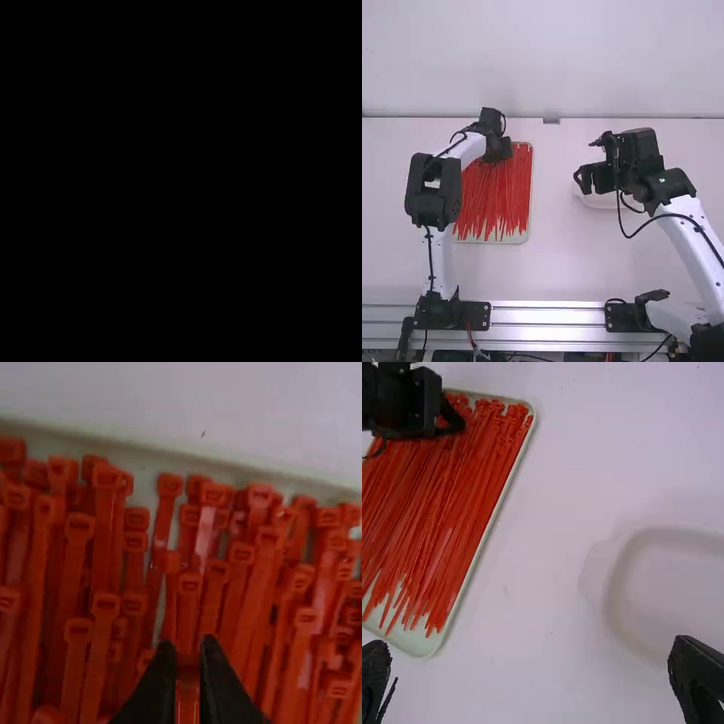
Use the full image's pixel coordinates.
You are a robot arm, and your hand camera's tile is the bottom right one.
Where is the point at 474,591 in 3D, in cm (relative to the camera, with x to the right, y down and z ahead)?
(-8.7, 6.1, 37.4)

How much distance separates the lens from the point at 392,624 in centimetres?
38.7

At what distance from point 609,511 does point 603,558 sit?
0.078 meters

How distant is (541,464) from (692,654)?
0.344m

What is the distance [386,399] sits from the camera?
0.951 feet

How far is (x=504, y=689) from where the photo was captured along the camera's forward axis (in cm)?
33.4

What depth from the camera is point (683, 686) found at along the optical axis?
0.089 meters

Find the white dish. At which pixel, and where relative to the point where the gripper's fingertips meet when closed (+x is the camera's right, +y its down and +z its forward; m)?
(686,589), offset (0.154, 0.013, 0.220)

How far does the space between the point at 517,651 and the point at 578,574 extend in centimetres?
11.5

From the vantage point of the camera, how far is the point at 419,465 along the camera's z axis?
43.5cm

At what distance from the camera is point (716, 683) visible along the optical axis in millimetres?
74

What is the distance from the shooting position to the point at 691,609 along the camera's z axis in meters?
0.308

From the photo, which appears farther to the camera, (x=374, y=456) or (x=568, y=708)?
(x=374, y=456)

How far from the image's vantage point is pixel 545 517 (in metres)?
0.375

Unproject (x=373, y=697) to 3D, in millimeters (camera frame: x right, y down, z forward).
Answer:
(-49, 45, 83)

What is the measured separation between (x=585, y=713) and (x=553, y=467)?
0.292 metres

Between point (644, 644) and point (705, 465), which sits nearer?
point (644, 644)
